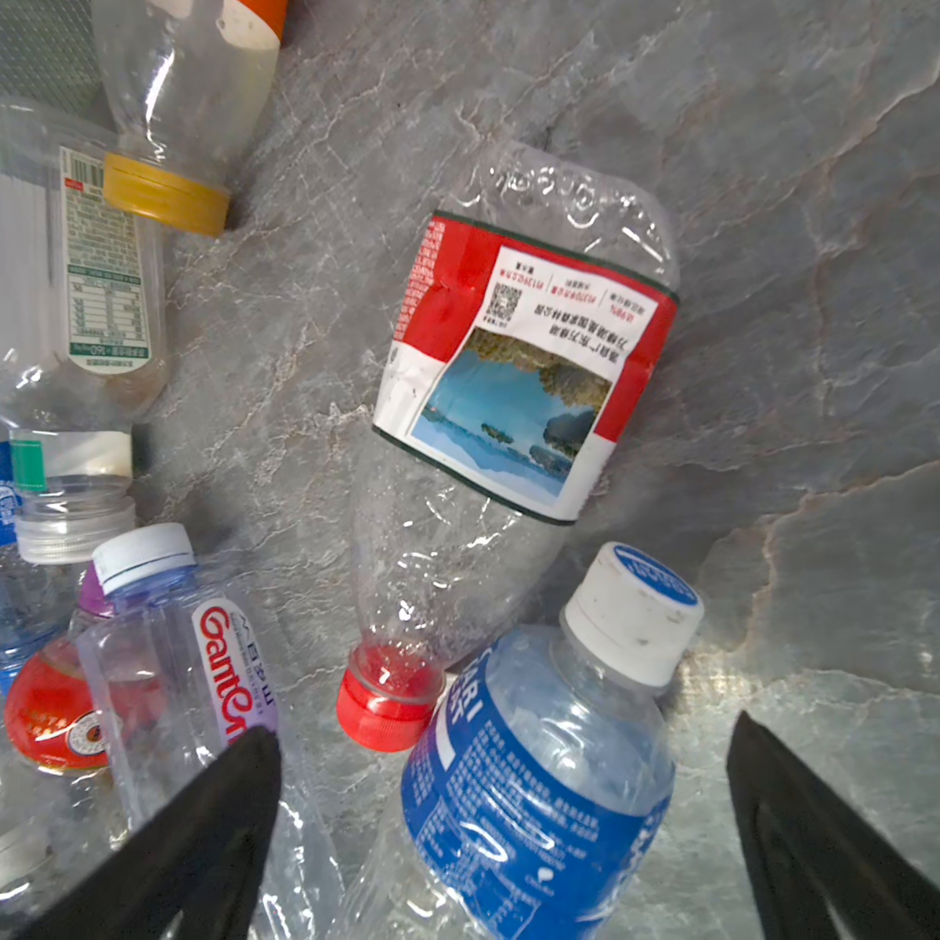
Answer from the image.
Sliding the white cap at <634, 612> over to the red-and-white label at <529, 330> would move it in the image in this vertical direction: up.
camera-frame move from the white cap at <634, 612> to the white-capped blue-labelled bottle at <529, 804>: 2.5 cm left, 4.0 cm down and 0.6 cm back
